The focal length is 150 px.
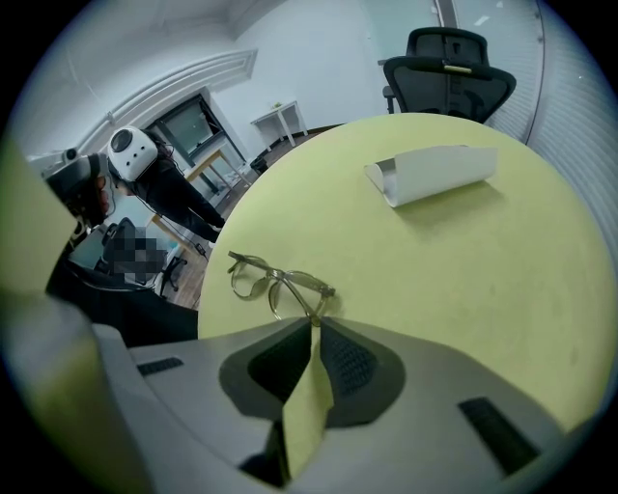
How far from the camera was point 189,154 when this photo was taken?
5.993 ft

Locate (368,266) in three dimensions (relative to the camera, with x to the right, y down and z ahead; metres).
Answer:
(0.051, 0.021, 0.127)

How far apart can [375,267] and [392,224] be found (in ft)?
0.173

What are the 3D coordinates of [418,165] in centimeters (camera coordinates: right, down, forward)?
(9.7, -7.3, 10.6)

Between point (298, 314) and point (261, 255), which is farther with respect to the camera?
point (261, 255)

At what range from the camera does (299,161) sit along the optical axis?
29.8 cm

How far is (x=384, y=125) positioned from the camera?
284mm

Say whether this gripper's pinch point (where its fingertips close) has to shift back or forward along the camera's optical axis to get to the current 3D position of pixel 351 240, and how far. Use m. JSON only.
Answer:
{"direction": "forward", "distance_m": 0.042}

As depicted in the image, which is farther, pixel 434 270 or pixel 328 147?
pixel 328 147

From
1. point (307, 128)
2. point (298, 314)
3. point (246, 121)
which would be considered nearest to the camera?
point (298, 314)

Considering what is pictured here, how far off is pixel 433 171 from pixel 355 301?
0.146 meters

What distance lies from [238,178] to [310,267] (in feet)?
9.585

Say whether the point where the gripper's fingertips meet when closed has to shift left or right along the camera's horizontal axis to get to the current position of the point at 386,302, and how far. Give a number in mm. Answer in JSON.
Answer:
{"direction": "right", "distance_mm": 67}

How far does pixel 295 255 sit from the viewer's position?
163 mm

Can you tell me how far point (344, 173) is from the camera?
21.8 centimetres

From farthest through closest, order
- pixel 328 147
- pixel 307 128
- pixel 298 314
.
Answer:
pixel 307 128 → pixel 328 147 → pixel 298 314

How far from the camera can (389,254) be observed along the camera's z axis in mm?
126

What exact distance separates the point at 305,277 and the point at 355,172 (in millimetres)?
178

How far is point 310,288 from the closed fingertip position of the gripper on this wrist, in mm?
28

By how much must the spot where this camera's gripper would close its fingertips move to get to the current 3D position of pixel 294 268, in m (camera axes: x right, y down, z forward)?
(-0.014, -0.026, 0.048)

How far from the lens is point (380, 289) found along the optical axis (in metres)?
0.112

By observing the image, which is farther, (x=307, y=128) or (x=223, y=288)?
(x=307, y=128)

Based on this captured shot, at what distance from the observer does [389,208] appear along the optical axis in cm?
15.2

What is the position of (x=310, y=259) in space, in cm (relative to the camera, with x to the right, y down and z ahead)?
(-0.3, 1.6, 15.4)

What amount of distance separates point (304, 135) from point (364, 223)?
11.301 feet

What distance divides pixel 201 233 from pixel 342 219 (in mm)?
1612

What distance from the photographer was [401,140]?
0.222m
